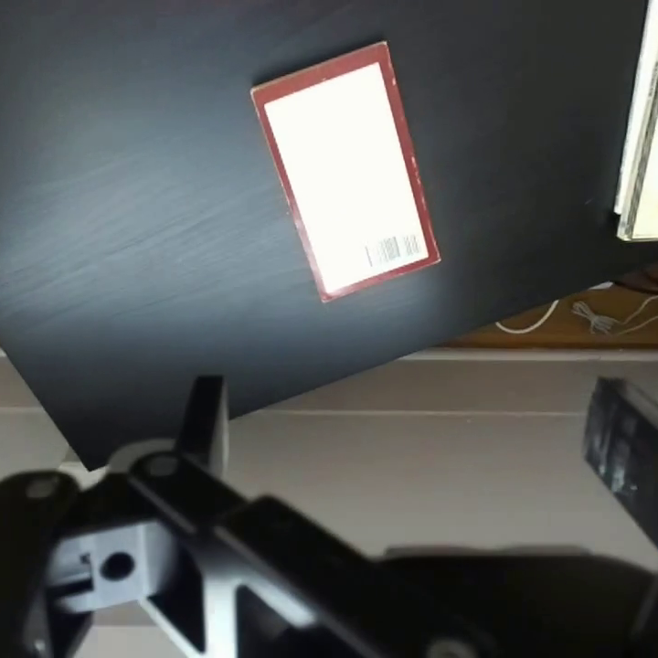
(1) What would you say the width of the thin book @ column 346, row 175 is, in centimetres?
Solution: Something like 10.8 centimetres.
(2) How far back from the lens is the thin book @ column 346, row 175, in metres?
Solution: Roughly 0.549 metres from the viewpoint.
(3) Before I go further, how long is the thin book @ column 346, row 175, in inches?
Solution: I'd say 7.4 inches.
